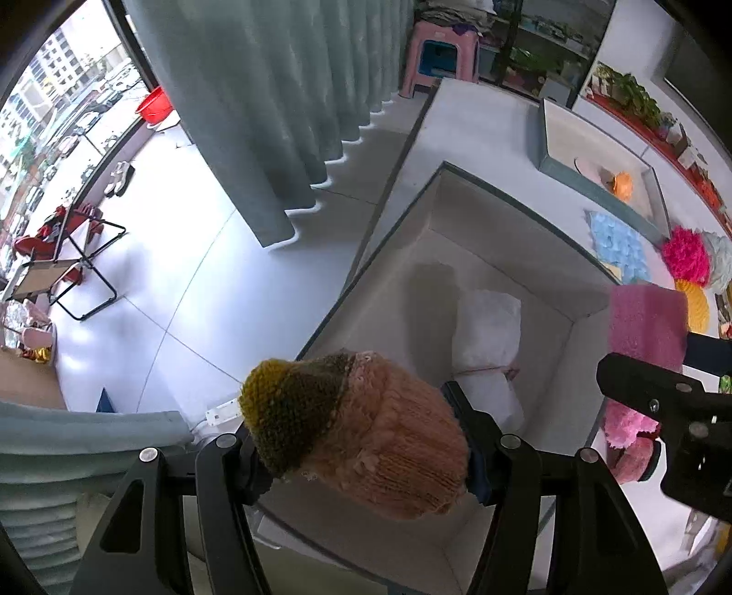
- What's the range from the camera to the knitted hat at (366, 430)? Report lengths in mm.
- 67 mm
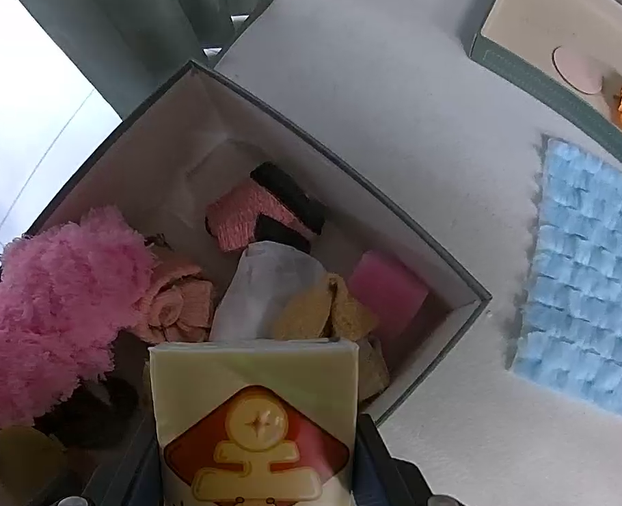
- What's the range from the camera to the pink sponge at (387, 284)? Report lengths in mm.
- 228 mm
